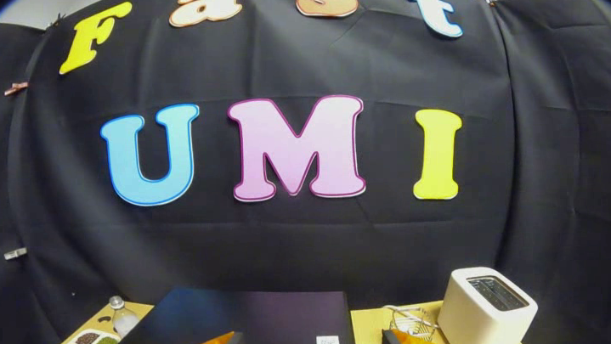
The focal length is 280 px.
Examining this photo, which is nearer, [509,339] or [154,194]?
[509,339]

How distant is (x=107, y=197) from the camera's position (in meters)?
0.679

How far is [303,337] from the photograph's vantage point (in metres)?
0.280

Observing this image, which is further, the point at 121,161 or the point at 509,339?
the point at 121,161

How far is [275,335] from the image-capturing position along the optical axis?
28.8 cm

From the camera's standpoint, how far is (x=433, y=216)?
0.764 metres

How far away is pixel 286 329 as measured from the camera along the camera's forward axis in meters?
0.300

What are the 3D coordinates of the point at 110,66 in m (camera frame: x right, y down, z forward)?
(-0.615, -0.433, 0.669)

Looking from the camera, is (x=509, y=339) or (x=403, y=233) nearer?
(x=509, y=339)

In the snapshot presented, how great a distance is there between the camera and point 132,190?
0.692 meters

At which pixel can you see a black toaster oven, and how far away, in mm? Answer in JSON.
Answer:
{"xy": [268, 340], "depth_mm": 276}

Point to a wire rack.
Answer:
(412, 320)

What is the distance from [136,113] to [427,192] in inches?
34.93

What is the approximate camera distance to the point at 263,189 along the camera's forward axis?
0.726 metres

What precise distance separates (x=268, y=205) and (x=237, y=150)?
0.616ft

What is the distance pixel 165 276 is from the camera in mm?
699

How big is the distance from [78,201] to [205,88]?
55.4 centimetres

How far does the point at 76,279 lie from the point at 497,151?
1.519 m

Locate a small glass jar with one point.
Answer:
(123, 316)

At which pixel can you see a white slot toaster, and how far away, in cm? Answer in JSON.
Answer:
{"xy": [487, 314], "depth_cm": 31.5}

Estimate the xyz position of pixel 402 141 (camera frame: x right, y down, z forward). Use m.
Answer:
(0.270, -0.107, 0.753)
